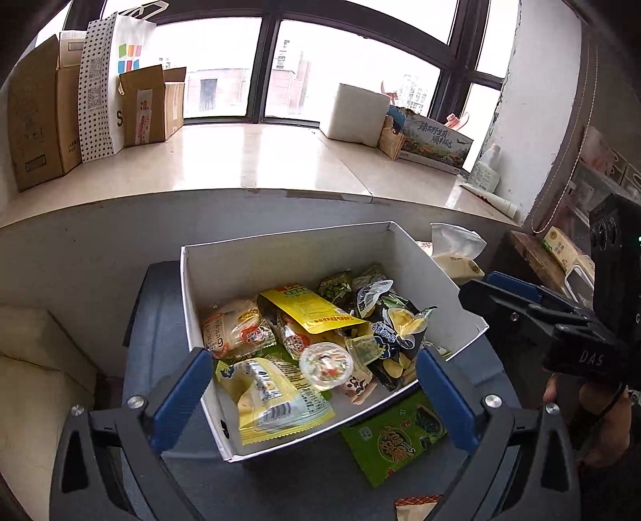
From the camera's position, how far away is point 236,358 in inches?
9.34

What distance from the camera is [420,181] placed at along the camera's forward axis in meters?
0.52

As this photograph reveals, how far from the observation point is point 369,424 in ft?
0.77

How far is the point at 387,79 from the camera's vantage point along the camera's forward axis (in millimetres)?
678

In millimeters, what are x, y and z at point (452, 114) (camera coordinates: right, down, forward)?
(468, -564, 614)

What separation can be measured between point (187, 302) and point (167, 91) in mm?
570

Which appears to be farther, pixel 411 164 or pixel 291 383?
pixel 411 164

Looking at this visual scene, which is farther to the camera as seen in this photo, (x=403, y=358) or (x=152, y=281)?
(x=152, y=281)

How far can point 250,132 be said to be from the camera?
57.0 centimetres

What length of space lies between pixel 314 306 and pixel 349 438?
161 mm

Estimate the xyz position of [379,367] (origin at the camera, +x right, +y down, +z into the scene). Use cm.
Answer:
(7.7, 10.9, 27.7)

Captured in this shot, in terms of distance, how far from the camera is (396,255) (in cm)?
35.6

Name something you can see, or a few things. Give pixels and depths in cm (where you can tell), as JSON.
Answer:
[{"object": "clear jelly cup", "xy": [325, 365]}, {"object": "cream cushion", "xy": [36, 360]}, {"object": "small orange packet", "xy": [416, 507]}, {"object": "green seaweed packet", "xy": [395, 439], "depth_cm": 22.5}, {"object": "white box", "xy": [280, 256], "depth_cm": 29.4}]

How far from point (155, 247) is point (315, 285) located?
26.9 cm

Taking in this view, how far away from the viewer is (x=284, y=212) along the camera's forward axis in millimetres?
363

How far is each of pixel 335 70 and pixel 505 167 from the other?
0.66m

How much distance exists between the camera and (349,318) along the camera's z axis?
0.945 feet

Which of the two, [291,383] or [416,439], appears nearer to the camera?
[291,383]
